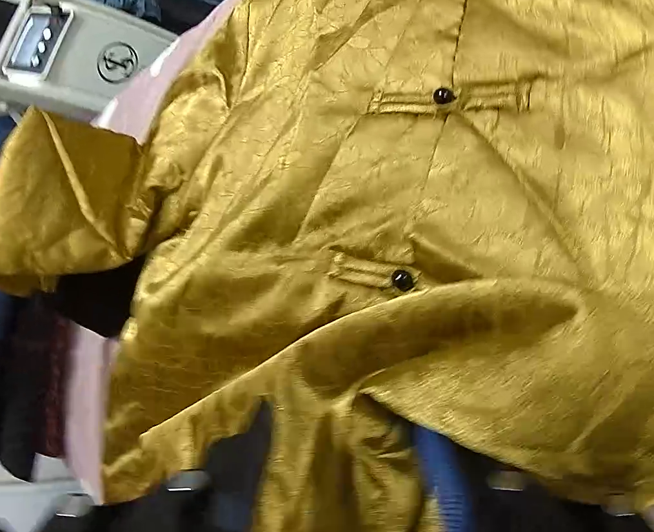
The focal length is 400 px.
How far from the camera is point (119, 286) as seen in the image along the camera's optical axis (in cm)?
29.6

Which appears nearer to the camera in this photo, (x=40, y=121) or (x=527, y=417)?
(x=527, y=417)

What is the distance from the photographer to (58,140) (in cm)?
27.0

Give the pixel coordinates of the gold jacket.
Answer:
(539, 206)

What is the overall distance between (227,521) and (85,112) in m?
1.343

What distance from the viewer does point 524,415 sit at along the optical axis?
89mm

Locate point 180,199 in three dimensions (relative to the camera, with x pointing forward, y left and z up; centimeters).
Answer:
(25.7, 10.0, 4.7)

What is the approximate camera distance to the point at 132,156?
0.316 metres

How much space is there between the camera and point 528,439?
0.288 feet

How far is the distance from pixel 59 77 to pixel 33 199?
104.7 cm

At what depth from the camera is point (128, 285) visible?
0.968 feet

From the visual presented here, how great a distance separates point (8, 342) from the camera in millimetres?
460

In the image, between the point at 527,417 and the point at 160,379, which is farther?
the point at 160,379

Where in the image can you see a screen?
(43, 46)

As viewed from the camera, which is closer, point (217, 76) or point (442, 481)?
point (442, 481)

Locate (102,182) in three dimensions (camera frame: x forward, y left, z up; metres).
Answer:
(0.285, 0.185, 0.073)

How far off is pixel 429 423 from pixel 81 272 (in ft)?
1.014

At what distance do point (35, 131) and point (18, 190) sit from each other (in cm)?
6.1

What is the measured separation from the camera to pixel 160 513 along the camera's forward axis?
62 mm
